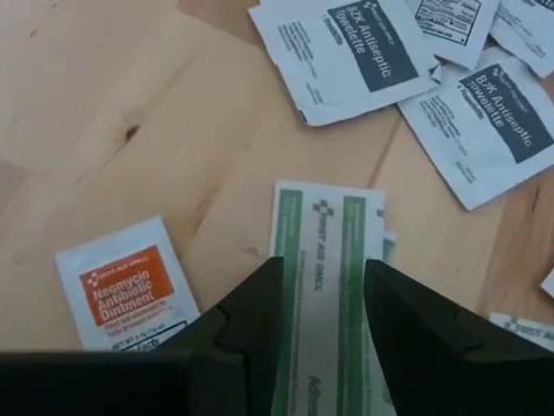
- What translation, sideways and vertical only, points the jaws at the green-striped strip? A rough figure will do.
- left 1 mm; down 4 mm
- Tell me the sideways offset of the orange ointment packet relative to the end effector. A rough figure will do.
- left 57 mm
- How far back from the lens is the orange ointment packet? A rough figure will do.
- 107 mm
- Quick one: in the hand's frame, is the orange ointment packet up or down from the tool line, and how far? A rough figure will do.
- down 3 mm
